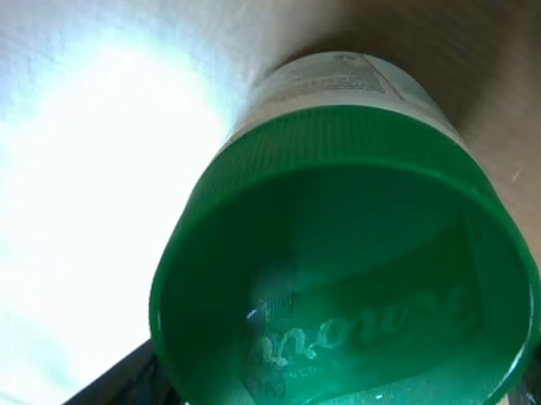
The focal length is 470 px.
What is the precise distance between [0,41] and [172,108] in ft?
0.17

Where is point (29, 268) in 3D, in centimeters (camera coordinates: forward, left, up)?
(17.8, 8.3, -2.3)

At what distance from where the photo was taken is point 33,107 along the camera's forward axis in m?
0.15

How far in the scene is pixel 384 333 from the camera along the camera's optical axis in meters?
0.08

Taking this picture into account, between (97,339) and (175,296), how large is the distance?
0.434ft

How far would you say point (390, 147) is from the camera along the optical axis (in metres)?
0.07

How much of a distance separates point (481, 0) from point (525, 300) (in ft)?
0.33

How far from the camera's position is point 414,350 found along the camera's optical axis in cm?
8.0

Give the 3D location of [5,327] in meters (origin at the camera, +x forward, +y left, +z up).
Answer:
(0.190, 0.097, -0.047)

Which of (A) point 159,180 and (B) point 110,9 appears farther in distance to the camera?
(A) point 159,180

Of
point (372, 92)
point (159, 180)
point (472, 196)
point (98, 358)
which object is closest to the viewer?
point (472, 196)

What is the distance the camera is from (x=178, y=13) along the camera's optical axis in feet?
0.46

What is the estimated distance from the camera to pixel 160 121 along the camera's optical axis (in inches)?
6.03

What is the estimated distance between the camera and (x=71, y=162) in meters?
0.16

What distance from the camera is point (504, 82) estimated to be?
0.14m

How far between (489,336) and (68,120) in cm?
13.6

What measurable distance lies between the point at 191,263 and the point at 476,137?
0.11 meters

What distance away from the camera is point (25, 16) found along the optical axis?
143 mm

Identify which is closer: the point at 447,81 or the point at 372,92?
the point at 372,92

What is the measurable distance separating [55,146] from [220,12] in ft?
0.22

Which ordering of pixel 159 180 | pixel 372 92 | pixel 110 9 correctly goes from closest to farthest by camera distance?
pixel 372 92, pixel 110 9, pixel 159 180

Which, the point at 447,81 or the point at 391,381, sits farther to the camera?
the point at 447,81

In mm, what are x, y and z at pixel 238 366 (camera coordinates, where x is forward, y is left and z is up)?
(81, 5, -28)
